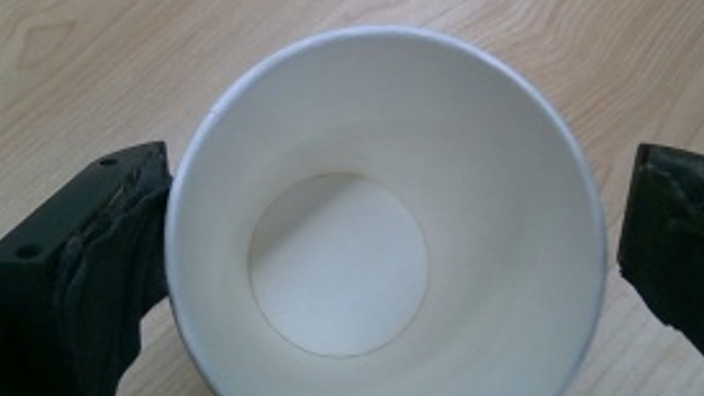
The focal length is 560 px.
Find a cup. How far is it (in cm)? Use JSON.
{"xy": [384, 235], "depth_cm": 16.5}
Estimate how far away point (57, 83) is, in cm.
17.2
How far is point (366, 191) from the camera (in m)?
0.166
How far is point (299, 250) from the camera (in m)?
0.165
